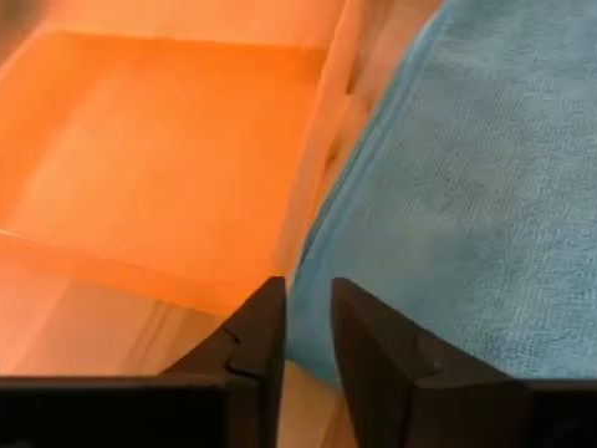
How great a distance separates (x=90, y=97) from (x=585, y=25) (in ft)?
0.98

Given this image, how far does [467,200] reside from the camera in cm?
18.8

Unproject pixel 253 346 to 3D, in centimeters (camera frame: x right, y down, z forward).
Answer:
(-0.8, 2.0, 6.5)

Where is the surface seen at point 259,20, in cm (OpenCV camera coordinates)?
(-2.6, -13.5, 26.6)

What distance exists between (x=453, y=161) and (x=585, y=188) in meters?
0.06

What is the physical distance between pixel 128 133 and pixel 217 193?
7.6 cm

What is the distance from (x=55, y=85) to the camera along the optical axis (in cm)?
26.5

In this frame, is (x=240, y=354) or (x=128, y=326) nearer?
(x=240, y=354)

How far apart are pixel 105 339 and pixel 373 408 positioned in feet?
0.47

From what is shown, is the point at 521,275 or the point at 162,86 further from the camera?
the point at 162,86

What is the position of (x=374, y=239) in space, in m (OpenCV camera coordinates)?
(0.034, 0.007, 0.183)

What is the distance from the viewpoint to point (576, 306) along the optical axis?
162 millimetres

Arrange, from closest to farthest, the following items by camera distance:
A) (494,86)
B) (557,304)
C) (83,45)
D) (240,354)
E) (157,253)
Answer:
(240,354) < (557,304) < (157,253) < (494,86) < (83,45)

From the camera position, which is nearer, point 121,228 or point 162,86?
point 121,228

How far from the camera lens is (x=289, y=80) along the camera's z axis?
24.0 cm

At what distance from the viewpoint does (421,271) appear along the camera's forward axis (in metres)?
0.17

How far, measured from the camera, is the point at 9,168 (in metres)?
0.23

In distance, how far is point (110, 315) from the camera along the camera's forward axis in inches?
7.09

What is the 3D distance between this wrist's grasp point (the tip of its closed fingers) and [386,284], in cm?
7.1

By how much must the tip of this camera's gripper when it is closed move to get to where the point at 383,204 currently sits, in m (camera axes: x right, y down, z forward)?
(0.035, -0.029, 0.081)

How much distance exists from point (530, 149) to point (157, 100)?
0.21m

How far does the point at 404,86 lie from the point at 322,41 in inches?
2.49

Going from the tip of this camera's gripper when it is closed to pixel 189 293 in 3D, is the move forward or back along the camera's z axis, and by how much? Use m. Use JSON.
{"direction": "forward", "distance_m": 0.070}

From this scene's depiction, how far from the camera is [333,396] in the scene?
6.05 inches

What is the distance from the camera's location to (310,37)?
25.4 centimetres

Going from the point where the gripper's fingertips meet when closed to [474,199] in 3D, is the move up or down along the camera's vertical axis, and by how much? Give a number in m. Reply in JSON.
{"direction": "up", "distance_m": 0.031}

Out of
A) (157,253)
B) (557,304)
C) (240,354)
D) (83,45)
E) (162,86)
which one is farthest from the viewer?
(83,45)
